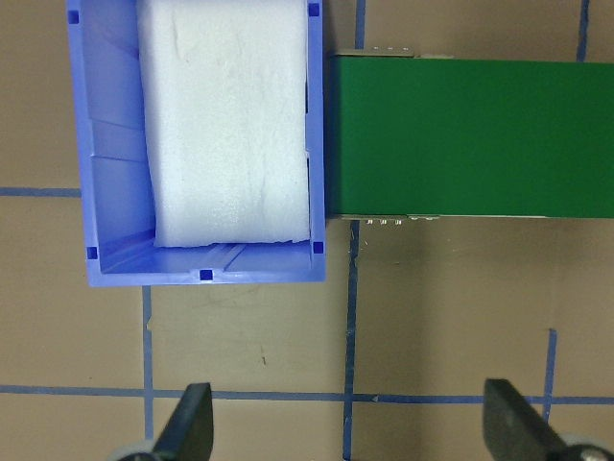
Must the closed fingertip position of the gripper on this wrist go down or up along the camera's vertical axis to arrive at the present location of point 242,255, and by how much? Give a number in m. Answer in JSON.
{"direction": "up", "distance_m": 0.034}

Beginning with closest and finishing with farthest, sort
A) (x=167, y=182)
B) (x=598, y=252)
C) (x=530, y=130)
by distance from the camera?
1. (x=530, y=130)
2. (x=167, y=182)
3. (x=598, y=252)

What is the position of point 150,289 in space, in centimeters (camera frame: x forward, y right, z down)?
(52.1, -18.7, 6.7)

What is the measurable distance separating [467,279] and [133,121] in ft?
1.322

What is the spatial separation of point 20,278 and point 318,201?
0.385m

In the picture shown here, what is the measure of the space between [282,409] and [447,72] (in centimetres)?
41.8

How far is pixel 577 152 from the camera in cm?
43.1

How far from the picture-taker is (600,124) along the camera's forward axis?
428 mm

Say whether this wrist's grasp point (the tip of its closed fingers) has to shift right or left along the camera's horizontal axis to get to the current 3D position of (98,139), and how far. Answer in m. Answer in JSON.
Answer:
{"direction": "left", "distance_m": 0.191}

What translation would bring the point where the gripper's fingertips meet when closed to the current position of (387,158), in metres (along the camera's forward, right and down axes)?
(0.271, 0.063, -0.128)

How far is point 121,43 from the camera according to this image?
0.421 meters

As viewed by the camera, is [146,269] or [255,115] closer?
[146,269]

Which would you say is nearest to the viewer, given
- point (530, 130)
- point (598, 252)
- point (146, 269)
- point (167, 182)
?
point (146, 269)

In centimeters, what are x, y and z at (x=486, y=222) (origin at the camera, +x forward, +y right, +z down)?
(51.0, 20.3, -1.1)

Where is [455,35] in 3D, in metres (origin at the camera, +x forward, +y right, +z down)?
(0.484, 0.158, -0.215)

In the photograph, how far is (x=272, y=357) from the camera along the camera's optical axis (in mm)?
531

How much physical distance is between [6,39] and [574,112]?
1.962 feet

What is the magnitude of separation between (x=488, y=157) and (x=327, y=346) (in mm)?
275

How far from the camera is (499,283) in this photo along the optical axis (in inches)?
20.43

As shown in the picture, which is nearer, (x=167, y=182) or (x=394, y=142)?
(x=394, y=142)

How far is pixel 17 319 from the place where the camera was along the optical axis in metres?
0.525

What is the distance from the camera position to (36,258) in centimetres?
51.6

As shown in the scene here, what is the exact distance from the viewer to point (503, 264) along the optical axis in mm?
516

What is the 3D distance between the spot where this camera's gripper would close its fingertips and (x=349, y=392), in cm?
40.0

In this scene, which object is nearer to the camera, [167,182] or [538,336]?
[167,182]

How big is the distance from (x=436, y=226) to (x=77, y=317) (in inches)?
17.05

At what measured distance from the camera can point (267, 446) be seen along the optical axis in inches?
21.45
